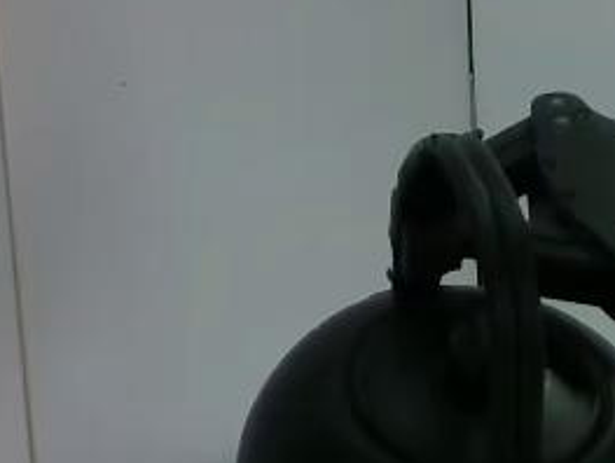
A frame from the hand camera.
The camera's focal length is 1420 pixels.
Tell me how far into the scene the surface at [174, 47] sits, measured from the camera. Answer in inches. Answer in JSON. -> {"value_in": 28.8}
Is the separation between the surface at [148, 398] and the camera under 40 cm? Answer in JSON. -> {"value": false}
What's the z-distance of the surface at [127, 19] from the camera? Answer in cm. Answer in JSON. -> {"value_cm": 70.5}
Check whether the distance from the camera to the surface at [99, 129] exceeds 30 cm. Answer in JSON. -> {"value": true}
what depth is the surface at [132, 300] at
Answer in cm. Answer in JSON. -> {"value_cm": 70.9}
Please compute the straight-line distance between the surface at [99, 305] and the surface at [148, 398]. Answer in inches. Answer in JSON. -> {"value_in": 2.4}
